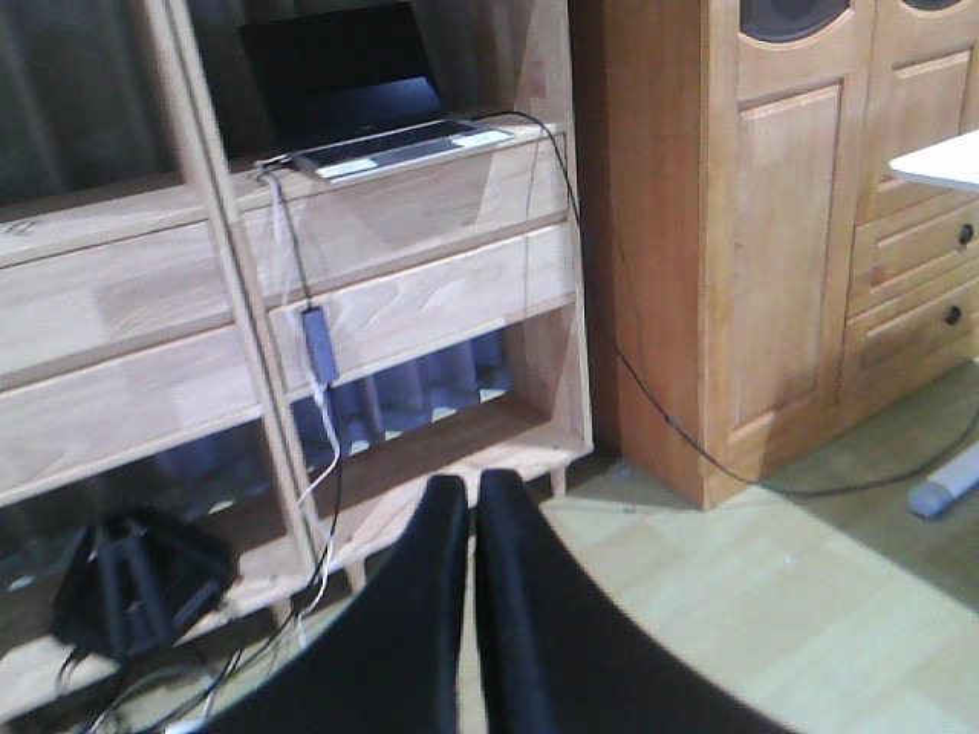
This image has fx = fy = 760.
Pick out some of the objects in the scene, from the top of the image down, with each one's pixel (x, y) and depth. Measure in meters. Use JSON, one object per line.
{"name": "black laptop", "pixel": [352, 92], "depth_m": 1.281}
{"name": "white tabletop", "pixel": [953, 162], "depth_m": 1.205}
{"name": "black cable", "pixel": [263, 172], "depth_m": 1.123}
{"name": "wooden shelf", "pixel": [250, 194], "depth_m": 1.069}
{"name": "wooden cabinet", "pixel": [742, 208], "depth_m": 1.292}
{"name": "wooden shelf", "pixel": [393, 222], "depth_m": 1.177}
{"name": "wooden shelf", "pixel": [26, 237], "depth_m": 0.990}
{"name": "wooden shelf", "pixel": [75, 311], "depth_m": 1.001}
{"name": "wooden cabinet", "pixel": [144, 321], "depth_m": 1.046}
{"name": "wooden shelf", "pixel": [377, 324], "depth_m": 1.217}
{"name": "wooden shelf", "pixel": [55, 433], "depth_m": 1.041}
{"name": "wooden shelf", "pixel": [383, 485], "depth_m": 1.537}
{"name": "wooden shelf", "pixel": [271, 568], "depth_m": 1.352}
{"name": "black cable", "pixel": [77, 655], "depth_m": 1.215}
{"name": "black cable", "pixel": [234, 664], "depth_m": 1.315}
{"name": "white cable", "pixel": [156, 676], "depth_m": 1.305}

